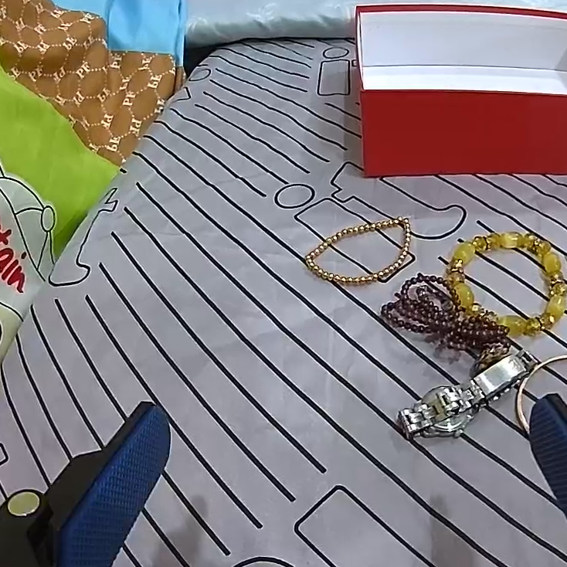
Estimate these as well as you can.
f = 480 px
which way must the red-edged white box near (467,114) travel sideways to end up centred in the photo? left
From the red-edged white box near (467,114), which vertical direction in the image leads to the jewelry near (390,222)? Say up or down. down
